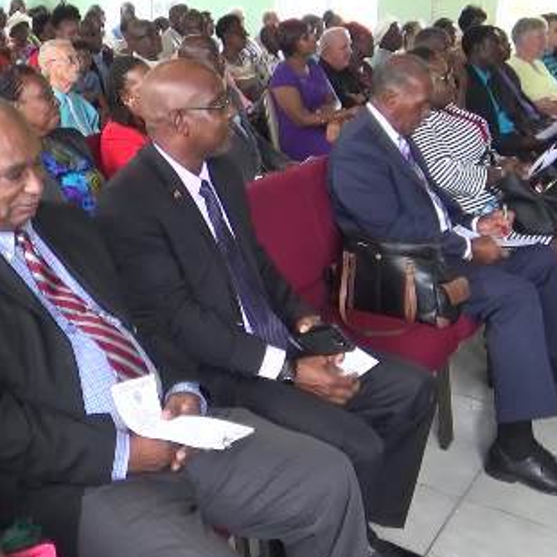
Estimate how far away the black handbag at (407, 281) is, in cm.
260.4
